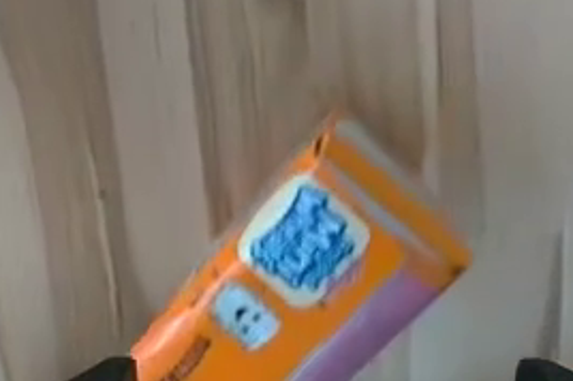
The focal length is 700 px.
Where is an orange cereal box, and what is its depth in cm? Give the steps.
Pixel: (321, 275)
Opposite edges: (225, 236), (358, 369)
Size in the image = sqrt((358 - 225)^2 + (369 - 236)^2) = 188 px
Actual size ≈ 3.9 cm
Distance from the camera = focal length * actual size / size in the image = 700 * 3.9 / 188 = 14.5 cm
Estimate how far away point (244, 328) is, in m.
0.145
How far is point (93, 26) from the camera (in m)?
0.256
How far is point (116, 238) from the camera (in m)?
0.277
